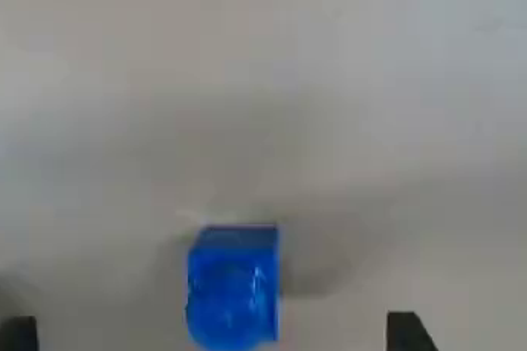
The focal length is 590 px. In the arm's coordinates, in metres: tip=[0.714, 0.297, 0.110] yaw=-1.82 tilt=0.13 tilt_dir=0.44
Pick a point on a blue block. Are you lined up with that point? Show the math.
Blue block: at (234, 260)
Where the gripper would land: (242, 255)
Error right in the image ≈ -0.004 m
Error up in the image ≈ -0.002 m
Image right, in the arm's axes = (cos(yaw), sin(yaw)) = (cos(-1.82), sin(-1.82)) = (-0.247, -0.969)
Image up, in the arm's axes = (-sin(yaw), cos(yaw)) = (0.969, -0.247)
Move = error right × image right + error up × image up = -0.004 × (-0.247, -0.969) + (-0.002) × (0.969, -0.247) = (-0.001, 0.004) m
New position = tip + move = (0.714, 0.297) + (-0.001, 0.004) = (0.713, 0.301) m
Distance to move = √((-0.001)² + 0.004²) = 0.004 m
Lined up (within 0.02 m)? 0.004 < 0.02, so yes
